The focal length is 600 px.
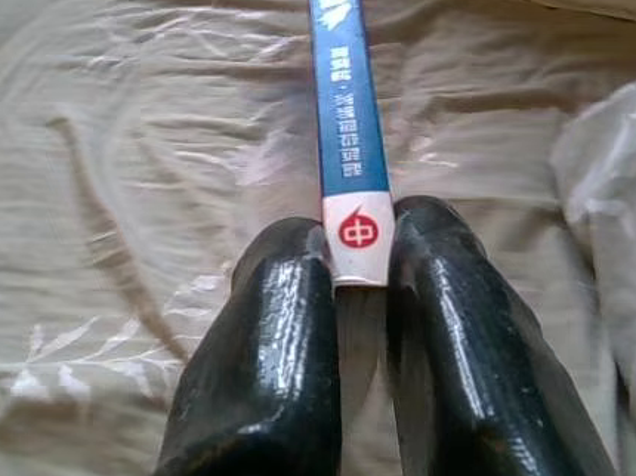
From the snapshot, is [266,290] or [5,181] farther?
[5,181]

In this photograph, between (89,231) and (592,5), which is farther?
(592,5)

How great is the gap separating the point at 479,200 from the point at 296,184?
14.8cm

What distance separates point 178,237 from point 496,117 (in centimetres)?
29.6

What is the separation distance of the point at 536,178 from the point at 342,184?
42.2 cm

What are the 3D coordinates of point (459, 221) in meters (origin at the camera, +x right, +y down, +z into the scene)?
(0.020, -0.002, 0.083)

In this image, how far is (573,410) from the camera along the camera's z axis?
0.06 metres

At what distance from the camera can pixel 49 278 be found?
0.44 metres

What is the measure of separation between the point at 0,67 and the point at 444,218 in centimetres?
63.8

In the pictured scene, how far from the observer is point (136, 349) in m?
0.40

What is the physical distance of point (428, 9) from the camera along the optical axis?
61.1cm

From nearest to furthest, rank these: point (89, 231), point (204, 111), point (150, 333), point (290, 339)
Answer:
point (290, 339)
point (150, 333)
point (89, 231)
point (204, 111)

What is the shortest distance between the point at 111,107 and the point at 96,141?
0.04 metres

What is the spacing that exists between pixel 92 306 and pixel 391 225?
37.9 centimetres

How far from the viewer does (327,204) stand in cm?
9.6

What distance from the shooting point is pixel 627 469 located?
334 mm

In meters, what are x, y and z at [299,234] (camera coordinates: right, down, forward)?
(-0.003, 0.000, 0.079)

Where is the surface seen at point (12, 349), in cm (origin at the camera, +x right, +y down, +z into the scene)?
(-20.8, 7.6, 40.8)

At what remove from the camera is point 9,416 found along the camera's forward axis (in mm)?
380

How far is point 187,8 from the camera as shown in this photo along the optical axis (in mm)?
634

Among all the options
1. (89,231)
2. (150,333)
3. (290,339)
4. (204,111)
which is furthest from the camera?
(204,111)

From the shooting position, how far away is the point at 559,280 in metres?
0.42
